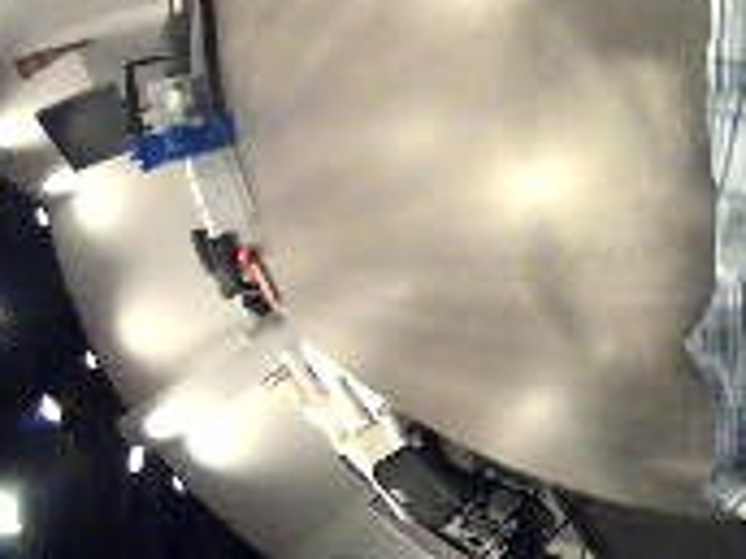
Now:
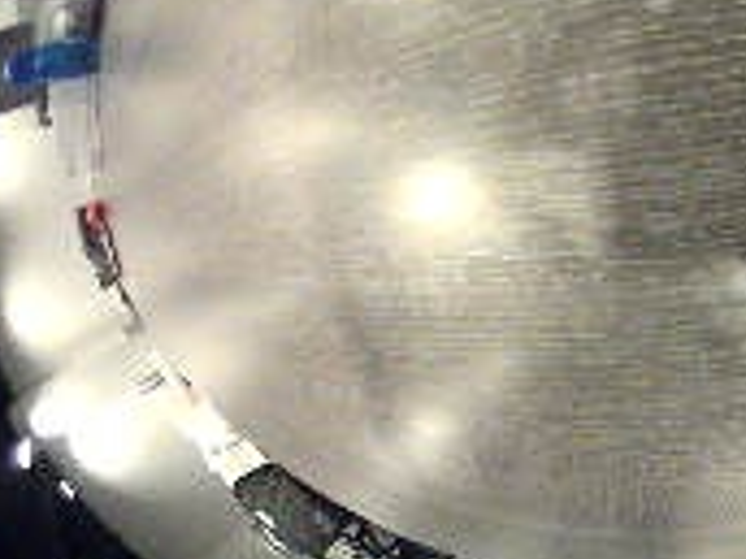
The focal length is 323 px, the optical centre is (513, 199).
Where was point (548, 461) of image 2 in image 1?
[707, 425]
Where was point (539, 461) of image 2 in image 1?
[702, 425]
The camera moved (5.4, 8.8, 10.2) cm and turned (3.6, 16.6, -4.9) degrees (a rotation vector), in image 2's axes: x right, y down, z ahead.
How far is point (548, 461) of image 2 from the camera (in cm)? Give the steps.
In image 1: (707, 425)
Lens distortion: too large to triangulate
Depth ≈ 9.1 cm
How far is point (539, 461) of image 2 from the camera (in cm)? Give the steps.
In image 1: (702, 425)
Lens distortion: too large to triangulate
Depth ≈ 9.2 cm
